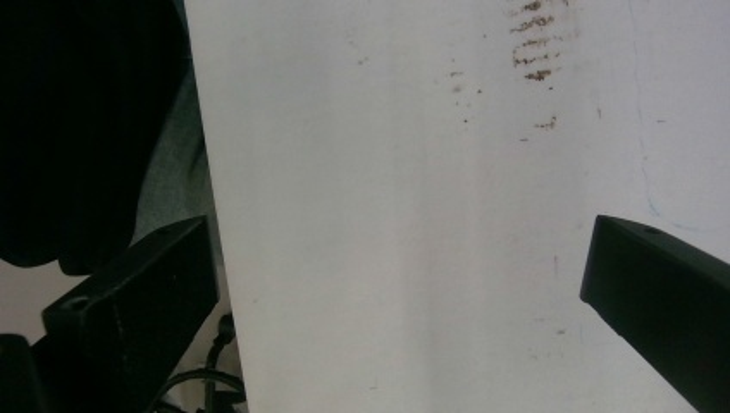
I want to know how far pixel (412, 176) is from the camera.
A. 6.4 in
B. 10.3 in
B. 10.3 in
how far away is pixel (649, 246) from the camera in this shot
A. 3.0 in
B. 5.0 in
A. 3.0 in
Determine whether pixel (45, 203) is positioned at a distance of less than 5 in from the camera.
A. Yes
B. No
B. No
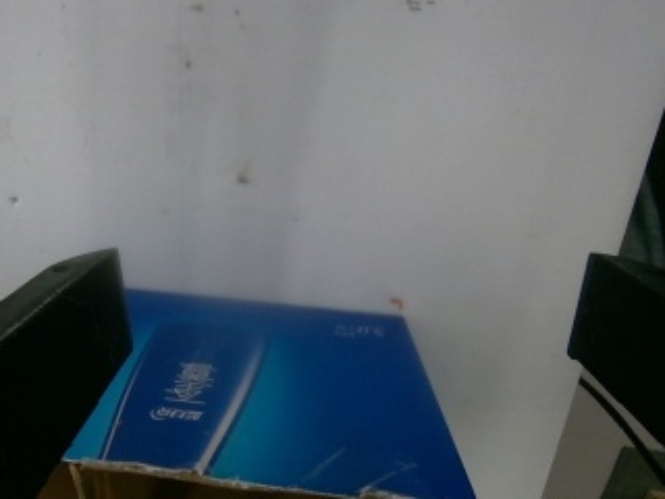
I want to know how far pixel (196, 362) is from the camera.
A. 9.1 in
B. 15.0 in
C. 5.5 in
A. 9.1 in
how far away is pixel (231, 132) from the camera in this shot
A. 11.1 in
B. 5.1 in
A. 11.1 in
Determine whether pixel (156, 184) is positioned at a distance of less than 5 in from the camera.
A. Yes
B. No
B. No
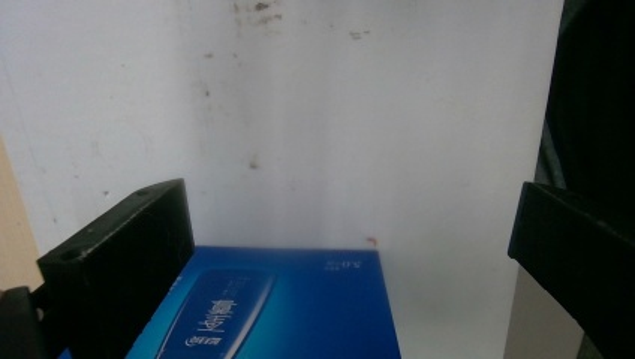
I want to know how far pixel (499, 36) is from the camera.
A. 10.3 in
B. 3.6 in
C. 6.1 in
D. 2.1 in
A. 10.3 in
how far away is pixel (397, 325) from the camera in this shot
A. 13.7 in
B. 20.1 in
A. 13.7 in
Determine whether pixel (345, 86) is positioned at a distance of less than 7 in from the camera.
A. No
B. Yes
A. No
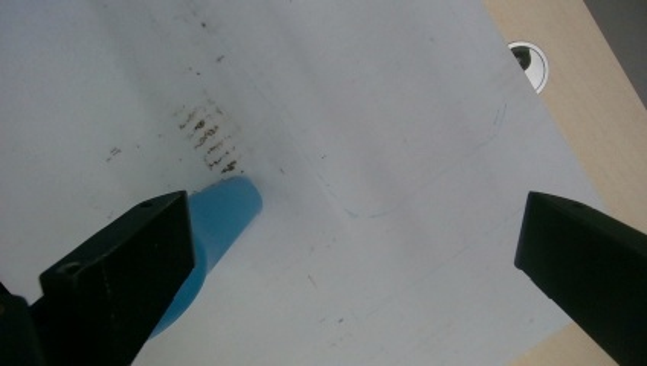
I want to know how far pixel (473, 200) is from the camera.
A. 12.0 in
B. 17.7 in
A. 12.0 in
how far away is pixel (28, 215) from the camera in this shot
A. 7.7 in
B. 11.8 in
B. 11.8 in
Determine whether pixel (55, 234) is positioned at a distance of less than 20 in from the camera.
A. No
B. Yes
B. Yes
